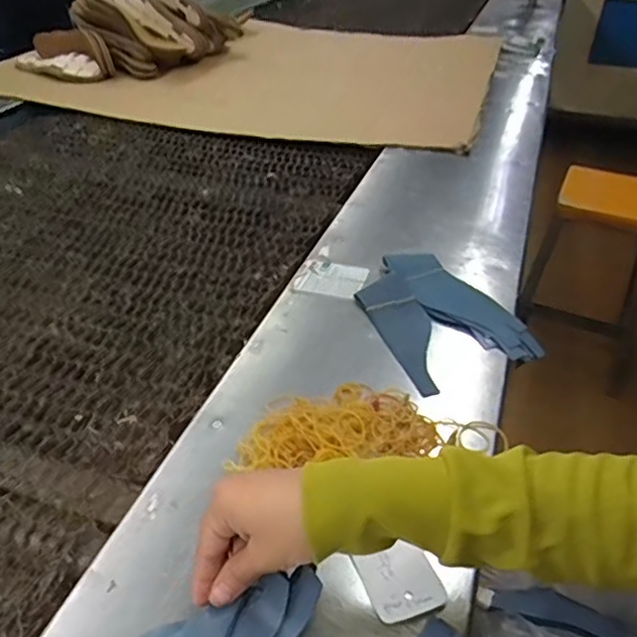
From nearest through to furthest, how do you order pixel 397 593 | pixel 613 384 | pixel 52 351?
pixel 397 593 → pixel 52 351 → pixel 613 384

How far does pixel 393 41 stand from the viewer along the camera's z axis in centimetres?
159.9

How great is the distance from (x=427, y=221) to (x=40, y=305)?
52.0 cm

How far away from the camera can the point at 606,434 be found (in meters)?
1.723

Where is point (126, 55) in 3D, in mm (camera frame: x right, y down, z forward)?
(-435, -595, 1376)

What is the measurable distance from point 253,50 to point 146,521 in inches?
58.50

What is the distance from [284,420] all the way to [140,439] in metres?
0.146

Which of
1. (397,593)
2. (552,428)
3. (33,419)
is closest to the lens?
(397,593)

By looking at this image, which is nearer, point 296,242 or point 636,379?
point 296,242

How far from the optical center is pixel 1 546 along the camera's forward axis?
47.6 cm

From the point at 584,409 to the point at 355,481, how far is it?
5.209ft

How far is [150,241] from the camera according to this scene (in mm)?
871

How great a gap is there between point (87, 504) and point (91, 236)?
0.480 metres

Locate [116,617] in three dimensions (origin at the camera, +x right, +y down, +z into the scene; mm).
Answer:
(-134, 198, 401)

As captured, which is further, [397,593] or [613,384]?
[613,384]

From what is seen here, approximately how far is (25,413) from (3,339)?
5.35 inches

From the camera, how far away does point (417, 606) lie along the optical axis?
0.409 m

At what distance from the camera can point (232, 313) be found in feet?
2.389

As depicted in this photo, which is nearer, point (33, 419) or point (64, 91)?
point (33, 419)

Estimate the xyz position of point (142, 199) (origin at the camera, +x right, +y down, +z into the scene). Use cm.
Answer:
(-28.0, -19.0, 96.6)

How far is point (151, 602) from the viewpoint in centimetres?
40.8

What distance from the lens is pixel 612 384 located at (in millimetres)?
1907

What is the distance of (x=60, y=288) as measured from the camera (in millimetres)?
776
